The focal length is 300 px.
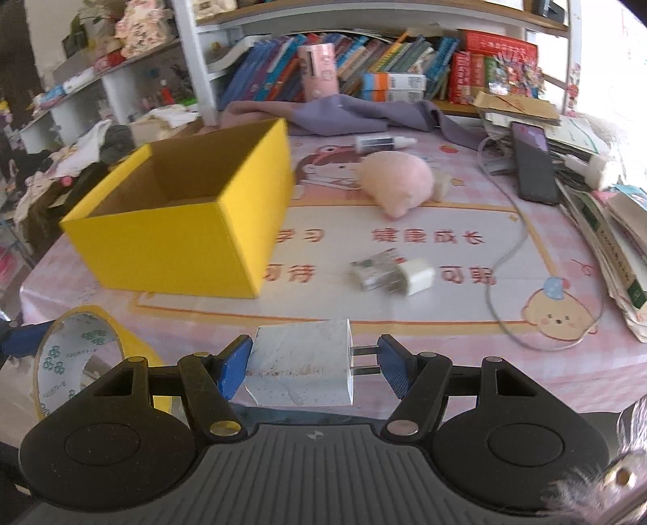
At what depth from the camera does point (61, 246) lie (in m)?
0.454

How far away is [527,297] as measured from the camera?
0.255 m

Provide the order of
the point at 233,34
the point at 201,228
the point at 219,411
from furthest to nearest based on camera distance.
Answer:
1. the point at 233,34
2. the point at 201,228
3. the point at 219,411

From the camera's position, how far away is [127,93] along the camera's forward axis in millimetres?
792

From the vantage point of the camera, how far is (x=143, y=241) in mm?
260

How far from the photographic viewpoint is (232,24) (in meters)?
0.597

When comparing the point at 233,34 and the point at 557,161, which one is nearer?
the point at 557,161

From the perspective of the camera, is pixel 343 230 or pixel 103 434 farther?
pixel 343 230

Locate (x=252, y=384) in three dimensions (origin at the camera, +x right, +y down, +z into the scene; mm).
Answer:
(-26, 49, 120)

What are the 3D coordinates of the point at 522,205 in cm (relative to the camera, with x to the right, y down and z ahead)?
(31.2, -9.5, 36.5)

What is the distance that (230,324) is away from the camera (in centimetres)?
28.3

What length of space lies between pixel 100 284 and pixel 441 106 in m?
0.781

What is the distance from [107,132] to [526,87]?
1.157m

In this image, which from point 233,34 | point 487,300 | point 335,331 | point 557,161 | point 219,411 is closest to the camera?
point 219,411

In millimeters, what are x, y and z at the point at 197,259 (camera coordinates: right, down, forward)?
(-108, -9, 270)

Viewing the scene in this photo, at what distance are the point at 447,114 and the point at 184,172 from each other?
0.586 metres

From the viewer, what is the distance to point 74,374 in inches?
6.08

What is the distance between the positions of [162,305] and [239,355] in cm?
24.0

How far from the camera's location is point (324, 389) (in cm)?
11.7

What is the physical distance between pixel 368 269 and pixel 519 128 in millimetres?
407

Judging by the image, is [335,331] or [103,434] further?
[335,331]

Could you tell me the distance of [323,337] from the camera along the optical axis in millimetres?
131

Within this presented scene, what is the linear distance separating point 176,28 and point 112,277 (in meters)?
0.720
